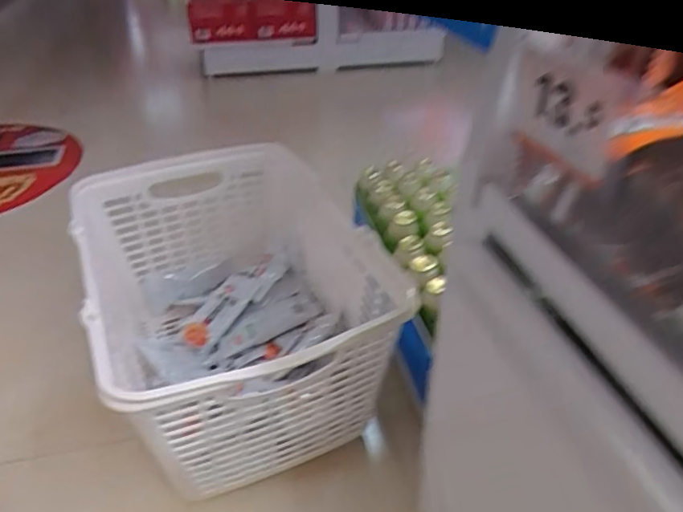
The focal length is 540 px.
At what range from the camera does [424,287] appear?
0.618m

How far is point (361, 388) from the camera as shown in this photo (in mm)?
575

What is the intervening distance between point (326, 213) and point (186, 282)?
264mm

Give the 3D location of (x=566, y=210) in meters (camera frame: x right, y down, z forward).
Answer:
(0.131, -0.027, 0.316)

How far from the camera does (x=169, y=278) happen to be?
823mm

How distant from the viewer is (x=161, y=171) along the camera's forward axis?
0.765 meters

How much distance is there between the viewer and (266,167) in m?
0.810

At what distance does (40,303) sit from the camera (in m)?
1.049

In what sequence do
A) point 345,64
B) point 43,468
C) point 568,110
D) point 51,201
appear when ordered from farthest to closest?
point 345,64 → point 51,201 → point 43,468 → point 568,110

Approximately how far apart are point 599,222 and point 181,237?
25.65 inches

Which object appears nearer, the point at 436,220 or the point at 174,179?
the point at 436,220

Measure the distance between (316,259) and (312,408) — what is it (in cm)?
24.9

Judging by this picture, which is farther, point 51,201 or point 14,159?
point 14,159

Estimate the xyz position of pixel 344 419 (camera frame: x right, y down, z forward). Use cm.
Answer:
(0.3, 18.3, 60.3)

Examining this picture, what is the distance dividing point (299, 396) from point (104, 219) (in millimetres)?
419

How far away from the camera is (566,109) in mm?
292

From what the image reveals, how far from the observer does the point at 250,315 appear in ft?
2.420

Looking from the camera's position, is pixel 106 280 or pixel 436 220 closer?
pixel 436 220

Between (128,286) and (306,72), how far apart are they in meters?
1.220

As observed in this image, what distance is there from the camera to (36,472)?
637mm

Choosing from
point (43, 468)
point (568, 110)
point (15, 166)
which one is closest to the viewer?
point (568, 110)

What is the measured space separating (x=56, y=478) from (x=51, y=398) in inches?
15.63

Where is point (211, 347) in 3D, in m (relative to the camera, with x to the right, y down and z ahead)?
(-0.174, 0.124, 0.725)
